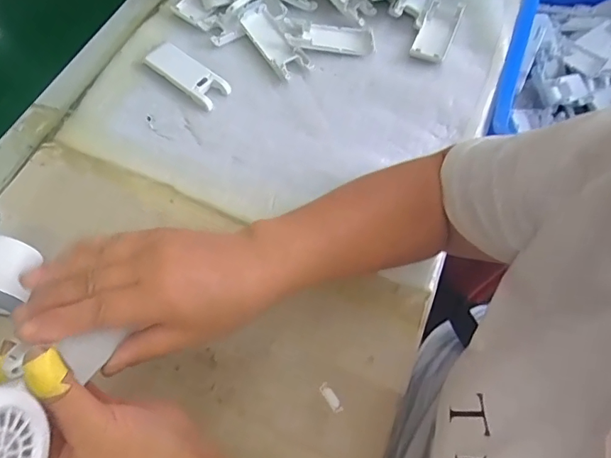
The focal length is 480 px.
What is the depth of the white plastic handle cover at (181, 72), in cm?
52.5
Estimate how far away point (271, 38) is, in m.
0.55
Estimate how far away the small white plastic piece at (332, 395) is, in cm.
37.8
